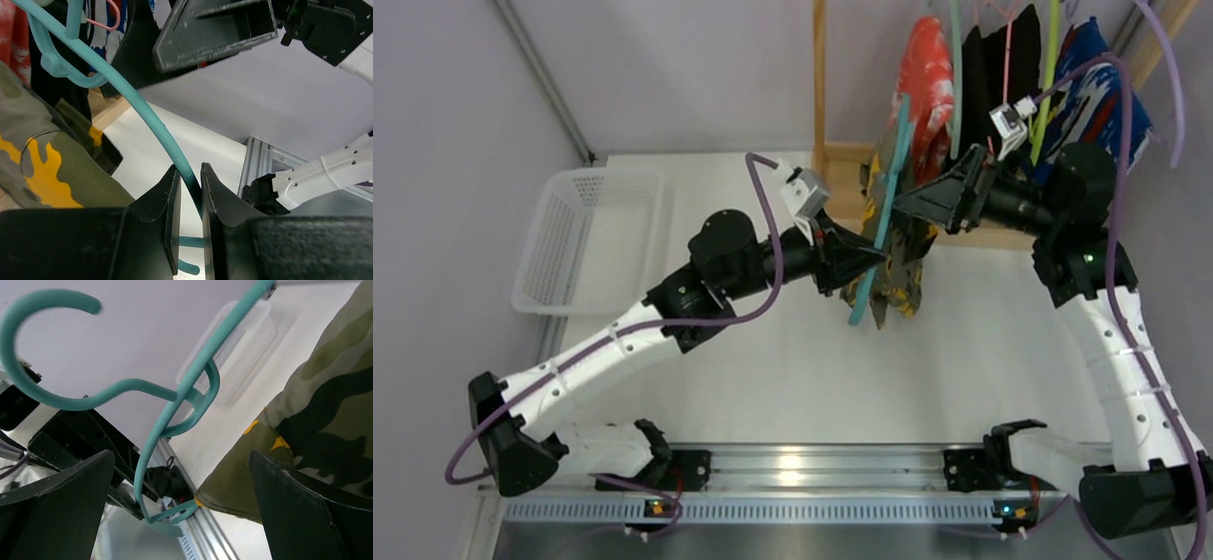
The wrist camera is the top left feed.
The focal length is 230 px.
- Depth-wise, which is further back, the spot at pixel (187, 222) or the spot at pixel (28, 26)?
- The spot at pixel (187, 222).
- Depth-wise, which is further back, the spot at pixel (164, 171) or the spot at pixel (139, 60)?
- The spot at pixel (164, 171).
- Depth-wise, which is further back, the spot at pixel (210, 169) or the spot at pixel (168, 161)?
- The spot at pixel (168, 161).
